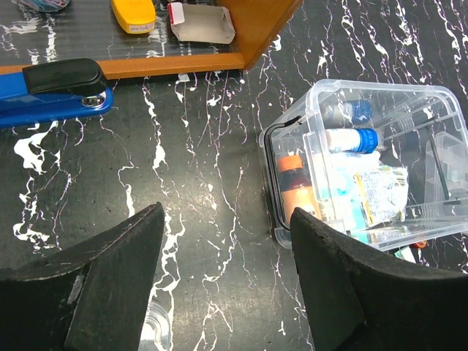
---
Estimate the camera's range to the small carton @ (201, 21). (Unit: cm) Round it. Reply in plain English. Estimated at 35 cm.
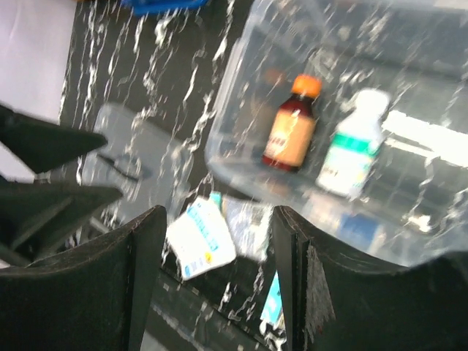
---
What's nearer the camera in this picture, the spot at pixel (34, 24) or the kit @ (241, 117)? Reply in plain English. Pretty sure it's the kit @ (241, 117).
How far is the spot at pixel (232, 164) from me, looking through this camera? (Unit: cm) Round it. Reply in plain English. Its depth is about 27 cm.
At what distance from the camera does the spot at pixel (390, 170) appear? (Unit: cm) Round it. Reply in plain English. 29 cm or so.
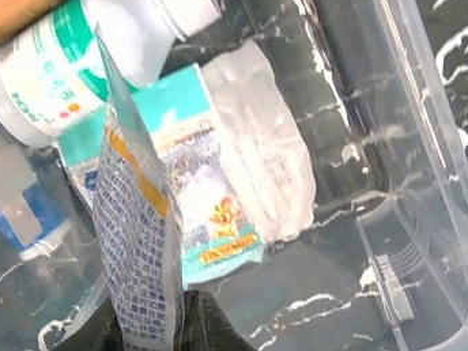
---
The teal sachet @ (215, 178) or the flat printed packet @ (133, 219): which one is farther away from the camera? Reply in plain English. The teal sachet is farther.
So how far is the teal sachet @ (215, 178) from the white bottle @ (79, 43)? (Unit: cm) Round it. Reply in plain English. Roughly 8 cm in a straight line.
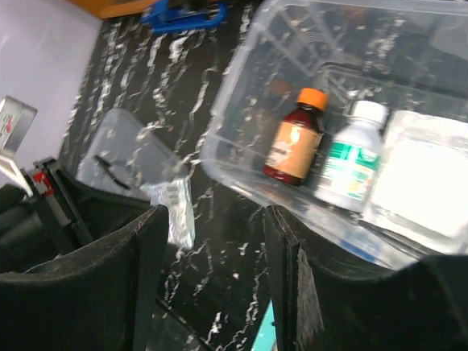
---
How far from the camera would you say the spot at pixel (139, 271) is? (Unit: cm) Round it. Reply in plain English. Its depth is about 11 cm.
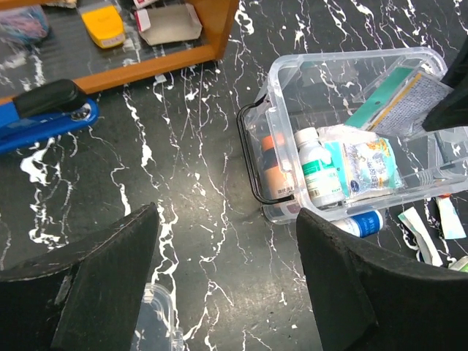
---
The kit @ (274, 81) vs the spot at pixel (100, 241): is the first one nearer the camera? no
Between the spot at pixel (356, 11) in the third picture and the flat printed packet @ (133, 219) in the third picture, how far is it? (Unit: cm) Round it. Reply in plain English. It comes to 18 cm.
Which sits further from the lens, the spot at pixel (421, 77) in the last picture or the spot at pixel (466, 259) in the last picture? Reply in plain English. The spot at pixel (466, 259) in the last picture is deeper.
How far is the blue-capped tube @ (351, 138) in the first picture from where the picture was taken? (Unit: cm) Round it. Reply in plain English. The depth is 39 cm.
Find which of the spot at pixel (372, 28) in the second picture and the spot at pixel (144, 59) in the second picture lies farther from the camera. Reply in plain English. The spot at pixel (144, 59) in the second picture is the farther one.
